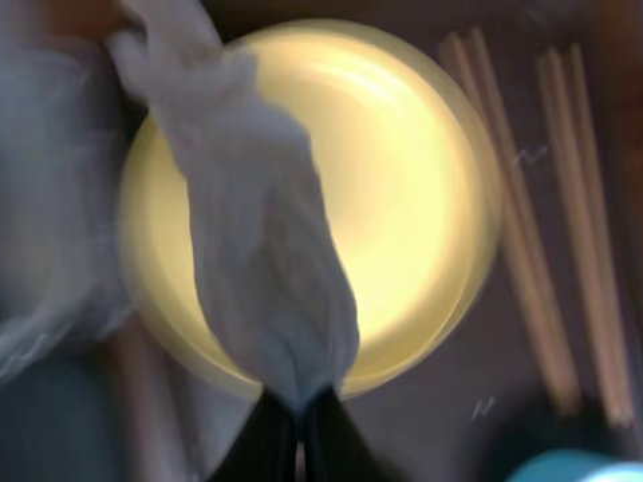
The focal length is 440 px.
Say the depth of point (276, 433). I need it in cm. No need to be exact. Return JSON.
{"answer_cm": 7}

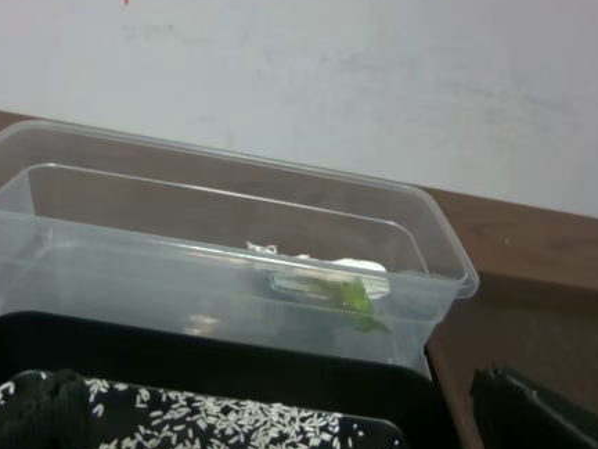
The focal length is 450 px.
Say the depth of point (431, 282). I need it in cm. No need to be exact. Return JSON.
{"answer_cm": 25}

